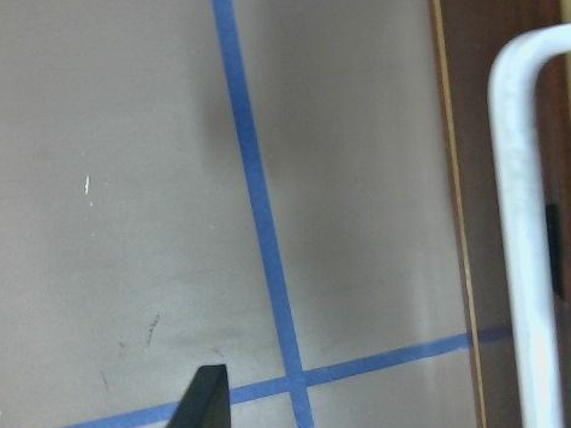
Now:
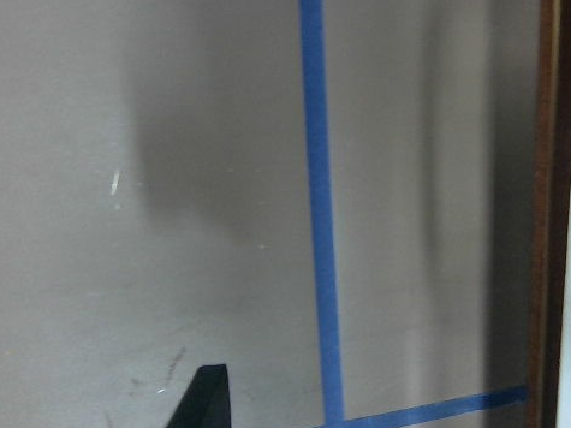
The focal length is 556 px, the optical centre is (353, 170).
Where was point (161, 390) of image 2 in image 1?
[143, 350]
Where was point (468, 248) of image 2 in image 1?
[393, 215]
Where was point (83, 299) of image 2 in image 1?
[73, 280]
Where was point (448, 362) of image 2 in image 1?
[390, 316]
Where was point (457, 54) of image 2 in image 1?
[358, 52]
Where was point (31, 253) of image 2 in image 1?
[28, 245]
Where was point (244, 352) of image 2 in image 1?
[209, 316]
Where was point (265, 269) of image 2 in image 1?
[217, 246]
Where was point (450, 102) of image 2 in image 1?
[358, 93]
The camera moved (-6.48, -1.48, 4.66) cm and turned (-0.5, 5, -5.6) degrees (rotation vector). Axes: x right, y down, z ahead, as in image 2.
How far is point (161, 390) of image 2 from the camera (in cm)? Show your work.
In image 1: (143, 350)
Lens distortion: small
With the camera's turn undone = (143, 350) rotated by (0.5, -5, 5.6) degrees = (69, 327)
Shift in x = 69 - 161 = -92 px
Pixels from centre = 69 - 353 = -284 px
Depth = (focal length · move right - pixels from centre · move ahead) / shift = (556 · (-6.48) - (-284) · 4.66) / (-92) = (-3602.88 - (-1323.44)) / (-92) = -2279.44 / (-92) = 24.8 cm
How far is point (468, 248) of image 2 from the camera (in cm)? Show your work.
In image 1: (393, 215)
Lens distortion: small
With the camera's turn undone = (393, 215) rotated by (0.5, -5, 5.6) degrees = (340, 211)
Shift in x = 340 - 468 = -128 px
Pixels from centre = 340 - 353 = -13 px
Depth = (focal length · move right - pixels from centre · move ahead) / shift = (556 · (-6.48) - (-13) · 4.66) / (-128) = (-3602.88 - (-60.58)) / (-128) = -3542.3 / (-128) = 27.7 cm
